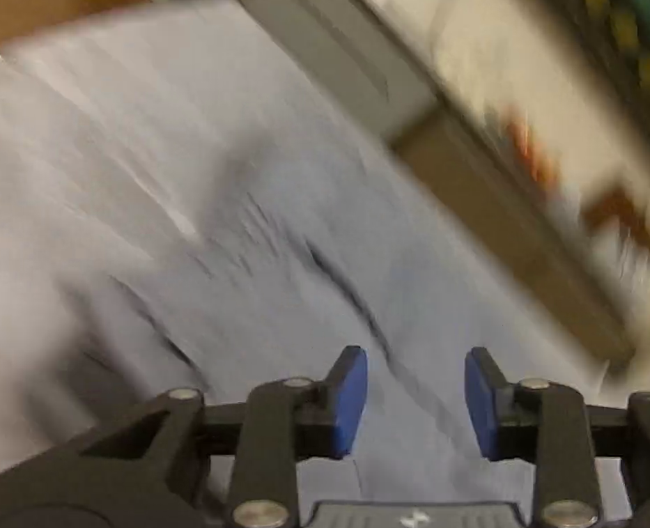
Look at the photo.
- How far away does the point at [513, 16] sit from the point where this was shot? (in feet) Round it.
- 5 ft
- Say how far the point at [311, 72] is from the point at [433, 457]. (in feet) Round it.
- 4 ft
- Tell me the distance from the viewpoint to the point at [579, 197]. (in feet) Round it.
- 6 ft
- Give the depth of the point at [311, 72] relative to the camera. (in feet) Round it.
- 5 ft
- Need to know the nearer one: the point at [295, 7] or the point at [433, 457].
- The point at [433, 457]
- What distance separates the point at [60, 264] from the point at [295, 7]? (in feet) Round it.
- 4 ft
- Tell me how far it is between the point at [579, 197] and the point at [513, 16]. (in feet) Round it.
- 2 ft
